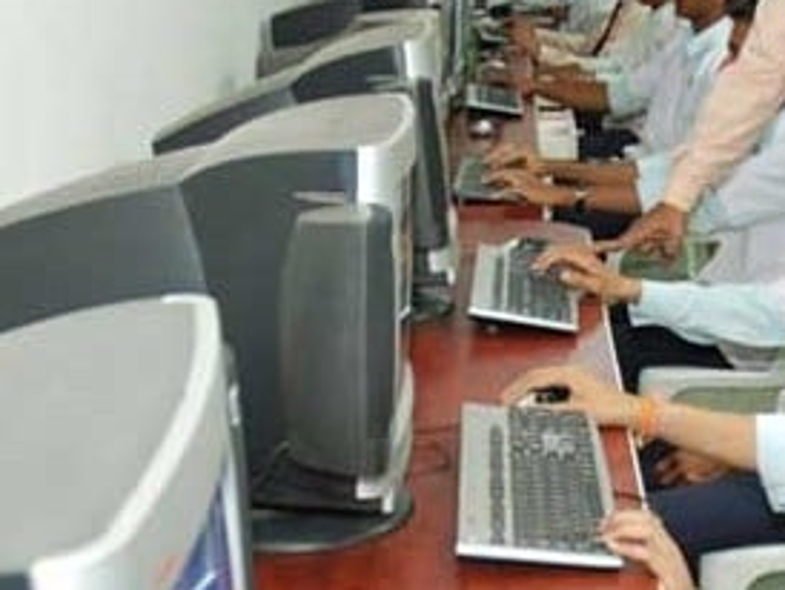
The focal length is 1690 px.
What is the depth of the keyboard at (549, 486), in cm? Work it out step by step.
Edge pixels: (457, 496), (614, 496)
Actual size ≈ 16.8 cm
Size in the image = 614 - 457 = 157 px
Depth = focal length × actual size / size in the image = 1690 × 16.8 / 157 = 180.8 cm
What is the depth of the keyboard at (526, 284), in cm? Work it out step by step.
Edge pixels: (468, 292), (578, 292)
Actual size ≈ 17.7 cm
Size in the image = 578 - 468 = 110 px
Depth = focal length × actual size / size in the image = 1690 × 17.7 / 110 = 271.9 cm
